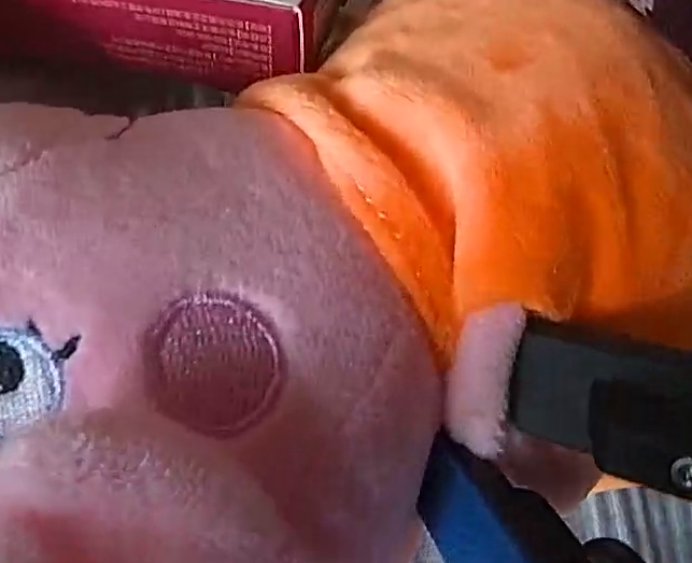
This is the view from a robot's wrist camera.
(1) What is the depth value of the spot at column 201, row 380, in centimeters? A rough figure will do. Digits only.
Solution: 8
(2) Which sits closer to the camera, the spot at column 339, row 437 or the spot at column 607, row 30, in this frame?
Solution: spot at column 339, row 437
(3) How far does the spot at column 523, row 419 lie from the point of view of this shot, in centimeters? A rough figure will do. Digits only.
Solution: 10
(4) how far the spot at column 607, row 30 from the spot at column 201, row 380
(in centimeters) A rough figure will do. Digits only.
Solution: 9
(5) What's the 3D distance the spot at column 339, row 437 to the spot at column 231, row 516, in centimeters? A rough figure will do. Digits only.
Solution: 2
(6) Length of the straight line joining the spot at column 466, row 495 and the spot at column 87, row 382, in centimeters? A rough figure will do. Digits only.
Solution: 6
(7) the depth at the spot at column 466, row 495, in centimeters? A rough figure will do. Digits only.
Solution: 10
